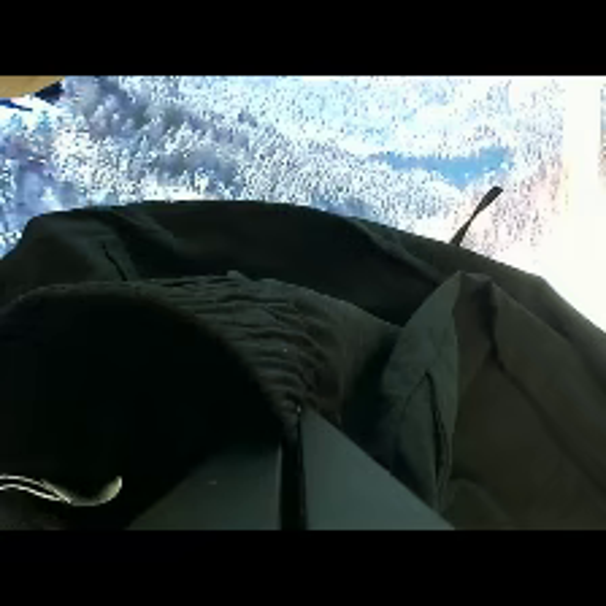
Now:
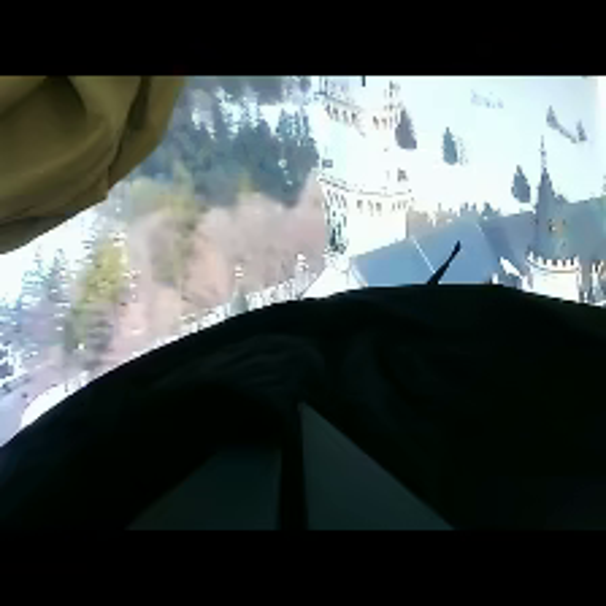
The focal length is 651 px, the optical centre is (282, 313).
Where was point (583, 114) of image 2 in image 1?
out of view
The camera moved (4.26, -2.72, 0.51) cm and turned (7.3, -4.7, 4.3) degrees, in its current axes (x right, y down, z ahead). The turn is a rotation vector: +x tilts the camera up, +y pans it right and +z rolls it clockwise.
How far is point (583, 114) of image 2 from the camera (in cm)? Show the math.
Same point in image 1: out of view, so can't triangulate
Depth by eye ≈ 59.3 cm
